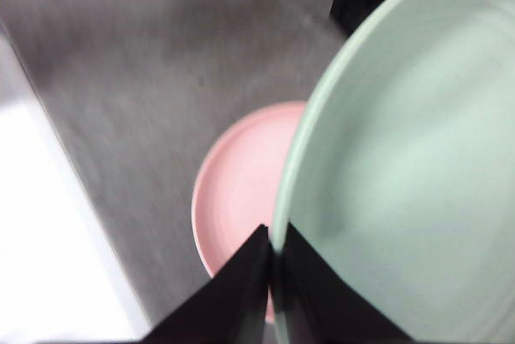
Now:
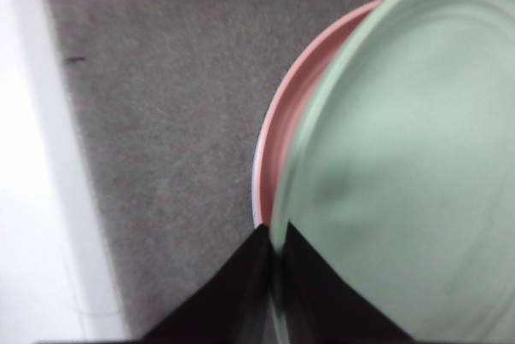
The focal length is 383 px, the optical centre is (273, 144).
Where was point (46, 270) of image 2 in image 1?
[108, 318]
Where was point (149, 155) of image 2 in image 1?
[147, 241]
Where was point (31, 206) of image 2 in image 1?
[94, 286]
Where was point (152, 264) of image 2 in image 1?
[162, 301]
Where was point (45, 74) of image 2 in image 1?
[86, 215]
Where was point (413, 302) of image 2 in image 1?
hidden
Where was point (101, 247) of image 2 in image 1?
[133, 298]
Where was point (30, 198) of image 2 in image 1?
[92, 281]
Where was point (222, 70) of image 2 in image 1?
[175, 183]
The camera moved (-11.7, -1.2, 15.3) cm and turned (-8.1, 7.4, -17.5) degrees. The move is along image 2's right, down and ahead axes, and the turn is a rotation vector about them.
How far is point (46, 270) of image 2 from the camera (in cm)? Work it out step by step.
In image 1: (108, 318)
Lens distortion: small
Corrected for the turn = (108, 318) rotated by (8.1, -7.4, 17.5) degrees = (16, 202)
Shift in y = 202 - 270 = -68 px
Pixels from centre = 202 - 144 = 58 px
Depth = (focal length × move down - pixels from centre × move ahead) / shift = (383 × (-1.2) - 58 × 15.3) / (-68) = (-459.6 - 887.4) / (-68) = -1347 / (-68) = 19.8 cm
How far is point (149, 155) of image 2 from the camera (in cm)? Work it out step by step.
In image 1: (147, 241)
Lens distortion: small
Corrected for the turn = (147, 241) rotated by (8.1, -7.4, 17.5) degrees = (77, 138)
Shift in x = 77 - 149 = -72 px
Pixels from centre = 77 - 273 = -196 px
Depth = (focal length × move right - pixels from centre × move ahead) / shift = (383 × (-11.7) - (-196) × 15.3) / (-72) = (-4481.1 - (-2998.8)) / (-72) = -1482.3 / (-72) = 20.6 cm
